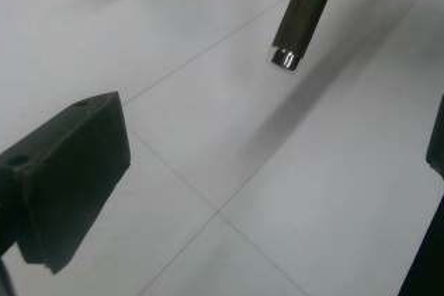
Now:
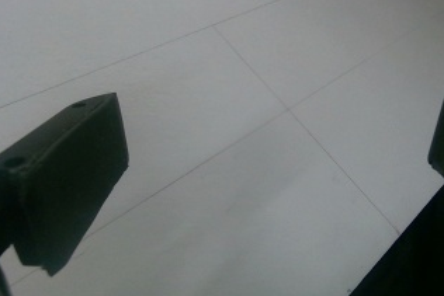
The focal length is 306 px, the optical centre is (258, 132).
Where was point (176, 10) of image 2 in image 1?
[63, 102]
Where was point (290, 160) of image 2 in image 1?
[227, 286]
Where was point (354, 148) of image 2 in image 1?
[305, 244]
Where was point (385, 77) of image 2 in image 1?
[331, 135]
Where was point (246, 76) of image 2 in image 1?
[162, 177]
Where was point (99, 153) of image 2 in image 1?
on the gripper
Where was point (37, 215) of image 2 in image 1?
on the gripper
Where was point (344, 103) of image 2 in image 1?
[287, 183]
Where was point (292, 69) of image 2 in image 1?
[220, 152]
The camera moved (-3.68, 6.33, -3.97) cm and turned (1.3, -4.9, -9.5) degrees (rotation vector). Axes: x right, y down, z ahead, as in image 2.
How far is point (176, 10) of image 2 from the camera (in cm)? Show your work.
Same point in image 1: (63, 102)
Lens distortion: small
Corrected for the turn = (63, 102) rotated by (-1.3, 4.9, 9.5) degrees = (105, 82)
Shift in y = 82 - 10 = 72 px
Pixels from centre = 82 - 132 = -50 px
Depth = (focal length * move down - pixels from centre * move ahead) / shift = (306 * 6.33 - (-50) * (-3.97)) / 72 = (1936.98 - 198.5) / 72 = 1738.48 / 72 = 24.1 cm
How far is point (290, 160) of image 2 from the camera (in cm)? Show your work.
Same point in image 1: (227, 286)
Lens distortion: small
Corrected for the turn = (227, 286) rotated by (-1.3, 4.9, 9.5) degrees = (227, 288)
Shift in y = 288 - 160 = 128 px
Pixels from centre = 288 - 132 = 156 px
Depth = (focal length * move down - pixels from centre * move ahead) / shift = (306 * 6.33 - 156 * (-3.97)) / 128 = (1936.98 - (-619.32)) / 128 = 2556.3 / 128 = 20.0 cm
